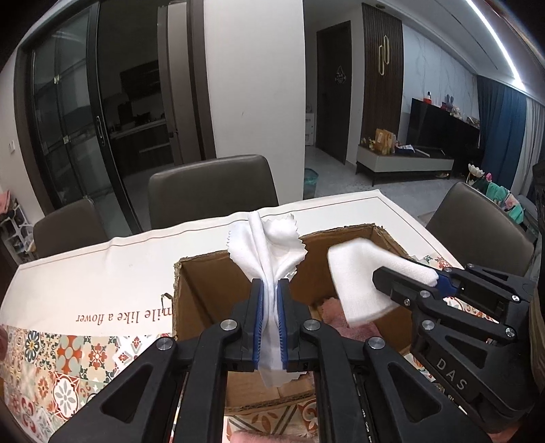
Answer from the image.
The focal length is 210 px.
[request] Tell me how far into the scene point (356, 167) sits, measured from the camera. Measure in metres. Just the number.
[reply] 2.443
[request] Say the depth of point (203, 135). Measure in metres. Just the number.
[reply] 1.117
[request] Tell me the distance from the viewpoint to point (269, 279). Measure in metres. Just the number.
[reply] 0.125
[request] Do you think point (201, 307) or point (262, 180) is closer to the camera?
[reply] point (201, 307)
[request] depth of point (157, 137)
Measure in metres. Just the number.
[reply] 2.589
